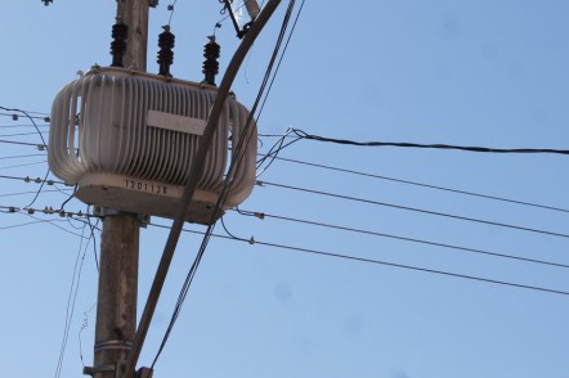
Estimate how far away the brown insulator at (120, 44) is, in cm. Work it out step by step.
Edges: (120, 22), (117, 66)
Real size ≈ 29.3 cm
Size in the image = sqrt((120 - 117)^2 + (66 - 22)^2) = 44 px
Focal length ≈ 1590 px
Depth = focal length * real size / size in the image = 1590 * 29.3 / 44 = 1058.8 cm
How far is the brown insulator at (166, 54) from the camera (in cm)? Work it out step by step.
Edges: (168, 24), (163, 76)
Real size ≈ 34.0 cm
Size in the image = sqrt((168 - 163)^2 + (76 - 24)^2) = 52 px
Depth = focal length * real size / size in the image = 1590 * 34.0 / 52 = 1039.6 cm
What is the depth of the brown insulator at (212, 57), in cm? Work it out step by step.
Edges: (213, 35), (209, 85)
Real size ≈ 33.4 cm
Size in the image = sqrt((213 - 209)^2 + (85 - 35)^2) = 50 px
Depth = focal length * real size / size in the image = 1590 * 33.4 / 50 = 1062.1 cm
